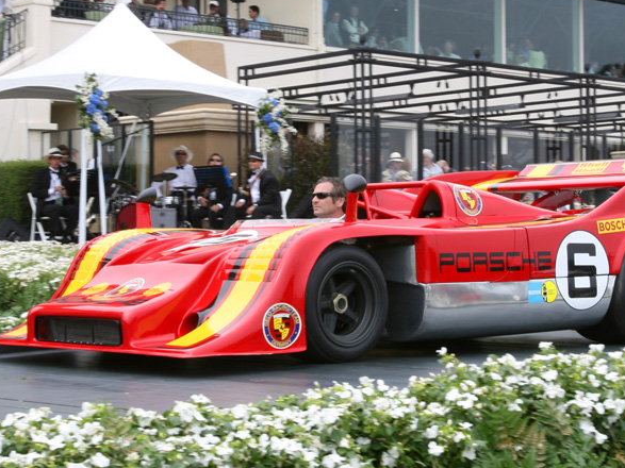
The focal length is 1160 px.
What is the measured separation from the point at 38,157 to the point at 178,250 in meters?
14.2

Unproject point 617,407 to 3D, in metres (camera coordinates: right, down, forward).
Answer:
(1.21, 0.69, 4.59)

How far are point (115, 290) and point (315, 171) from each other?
11.8 m

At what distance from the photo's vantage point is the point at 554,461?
435cm

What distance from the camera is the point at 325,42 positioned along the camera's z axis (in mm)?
25611

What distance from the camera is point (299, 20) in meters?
25.7

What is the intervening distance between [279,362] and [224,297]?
79cm

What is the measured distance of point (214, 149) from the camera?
66.0 feet

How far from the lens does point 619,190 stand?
8756 mm

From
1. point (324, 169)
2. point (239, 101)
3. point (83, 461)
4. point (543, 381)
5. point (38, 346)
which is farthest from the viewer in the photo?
point (324, 169)

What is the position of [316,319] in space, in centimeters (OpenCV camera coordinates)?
(3, 51, 693)

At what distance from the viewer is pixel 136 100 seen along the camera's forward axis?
17125 mm

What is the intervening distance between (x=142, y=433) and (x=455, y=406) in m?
1.23

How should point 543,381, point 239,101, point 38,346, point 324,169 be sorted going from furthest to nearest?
point 324,169
point 239,101
point 38,346
point 543,381

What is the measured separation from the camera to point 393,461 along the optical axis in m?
4.14

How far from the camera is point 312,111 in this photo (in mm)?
21059

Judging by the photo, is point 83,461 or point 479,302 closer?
point 83,461

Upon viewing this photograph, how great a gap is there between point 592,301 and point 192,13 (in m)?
16.0

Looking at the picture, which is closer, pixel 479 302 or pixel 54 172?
pixel 479 302

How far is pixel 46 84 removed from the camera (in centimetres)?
1458

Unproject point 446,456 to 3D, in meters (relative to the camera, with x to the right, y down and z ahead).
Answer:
(0.49, 0.81, 4.24)

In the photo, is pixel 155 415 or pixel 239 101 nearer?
pixel 155 415

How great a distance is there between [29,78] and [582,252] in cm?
874
